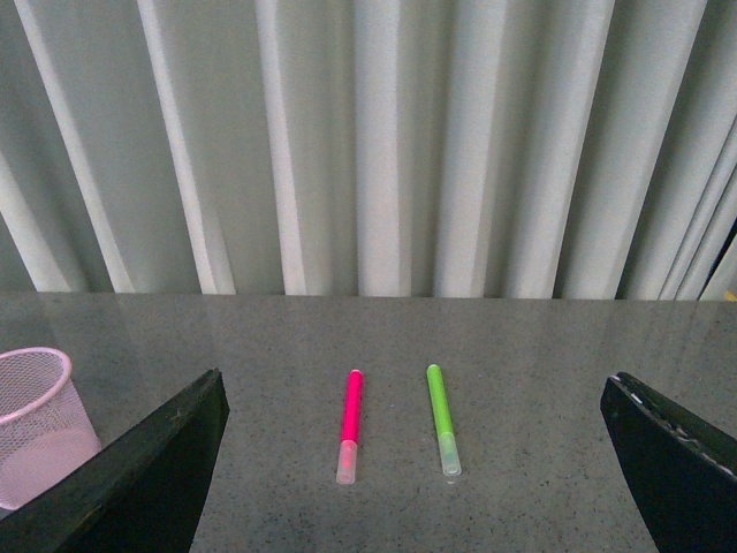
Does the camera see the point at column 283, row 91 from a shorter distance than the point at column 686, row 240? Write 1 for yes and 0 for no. 1
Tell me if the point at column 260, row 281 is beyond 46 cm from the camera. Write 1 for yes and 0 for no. 1
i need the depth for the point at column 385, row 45 48.4 cm
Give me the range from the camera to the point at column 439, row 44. 52.7 cm
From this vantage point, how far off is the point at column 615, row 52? 50.7 cm
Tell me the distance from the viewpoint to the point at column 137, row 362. 53.2 cm
